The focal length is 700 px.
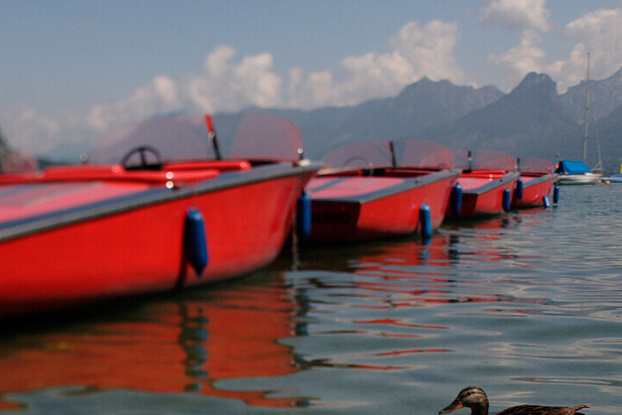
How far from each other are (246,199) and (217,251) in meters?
0.64

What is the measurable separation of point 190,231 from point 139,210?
2.33 ft

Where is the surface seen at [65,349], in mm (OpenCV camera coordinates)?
(-1453, 838, 4093)

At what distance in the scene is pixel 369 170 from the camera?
13.1 meters

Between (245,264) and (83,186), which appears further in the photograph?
(245,264)

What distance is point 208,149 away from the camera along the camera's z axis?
8460mm

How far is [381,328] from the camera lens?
487 cm

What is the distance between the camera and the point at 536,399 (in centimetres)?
332

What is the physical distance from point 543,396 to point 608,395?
310 millimetres

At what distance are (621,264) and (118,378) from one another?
6.82 m

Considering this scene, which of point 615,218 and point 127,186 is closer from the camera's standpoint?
point 127,186

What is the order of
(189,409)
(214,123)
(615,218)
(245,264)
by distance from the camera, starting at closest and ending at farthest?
(189,409), (245,264), (214,123), (615,218)

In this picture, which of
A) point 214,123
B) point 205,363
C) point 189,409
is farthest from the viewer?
point 214,123

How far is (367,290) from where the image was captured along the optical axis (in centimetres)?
658

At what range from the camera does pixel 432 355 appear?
4.10m

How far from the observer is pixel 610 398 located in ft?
10.9

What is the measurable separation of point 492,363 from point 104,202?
2.84m

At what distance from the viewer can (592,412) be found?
3105mm

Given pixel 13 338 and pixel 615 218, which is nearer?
pixel 13 338

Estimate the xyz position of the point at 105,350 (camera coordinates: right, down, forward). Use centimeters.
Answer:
(-122, 85, 410)

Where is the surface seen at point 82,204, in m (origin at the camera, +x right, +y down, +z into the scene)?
(-1.61, -0.02, 4.88)

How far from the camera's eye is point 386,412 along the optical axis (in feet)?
10.1

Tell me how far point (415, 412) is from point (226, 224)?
12.0 feet
